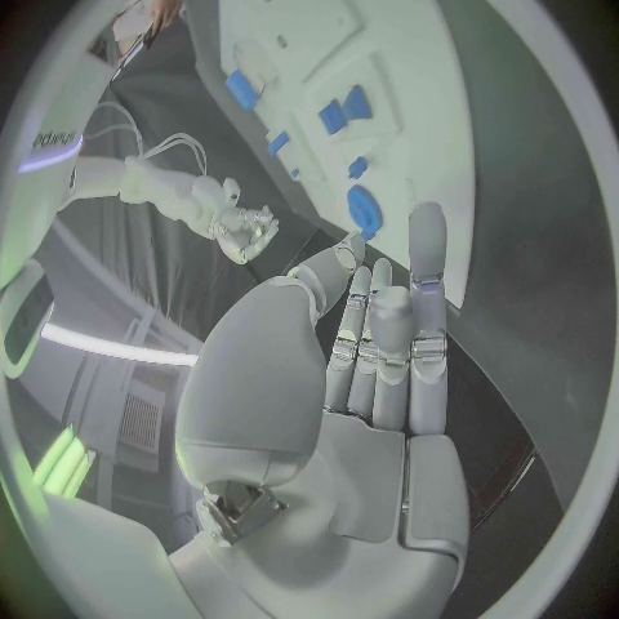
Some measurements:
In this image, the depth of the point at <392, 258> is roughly 249 mm.
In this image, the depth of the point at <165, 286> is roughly 963 mm.
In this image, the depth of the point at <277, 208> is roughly 1081 mm.
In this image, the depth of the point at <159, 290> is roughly 949 mm.
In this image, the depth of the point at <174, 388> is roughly 1516 mm.
